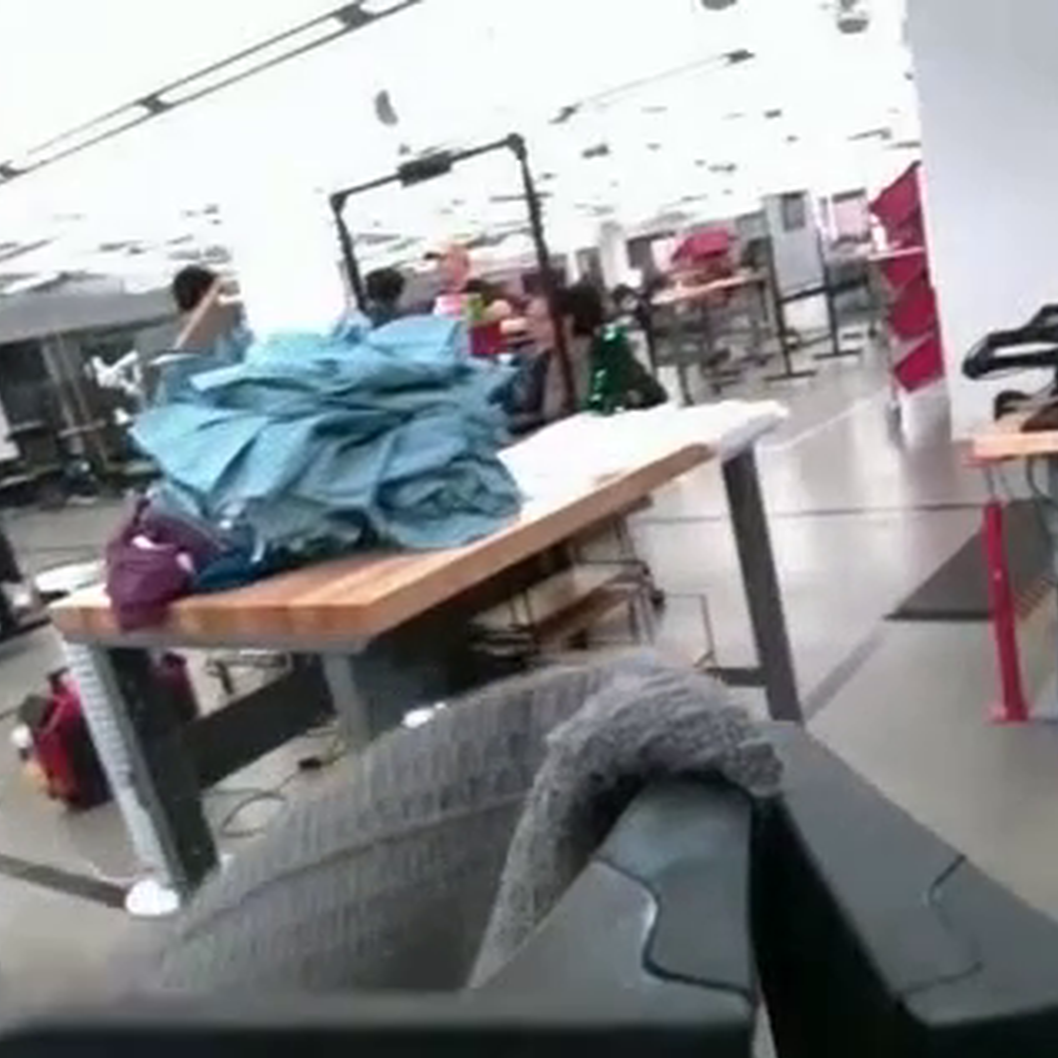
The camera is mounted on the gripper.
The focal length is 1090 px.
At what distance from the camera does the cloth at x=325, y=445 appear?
160 centimeters
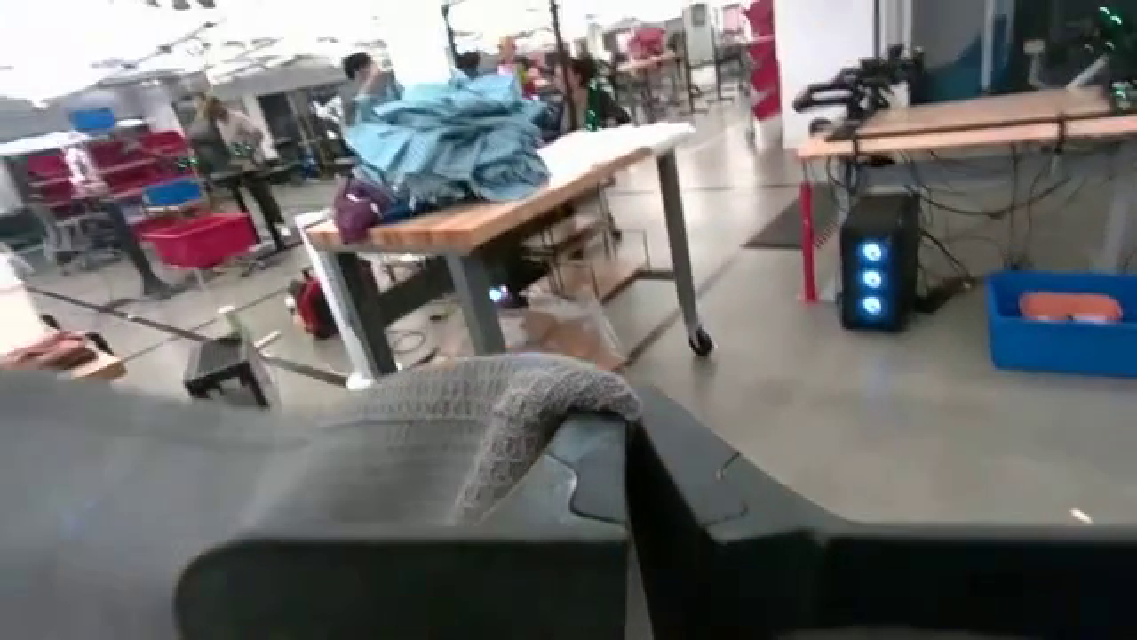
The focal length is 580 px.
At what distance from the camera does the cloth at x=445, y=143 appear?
159 centimeters
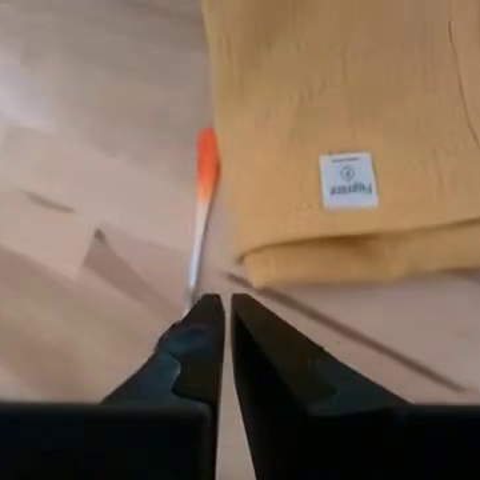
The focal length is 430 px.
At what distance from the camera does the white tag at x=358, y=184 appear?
24 centimeters
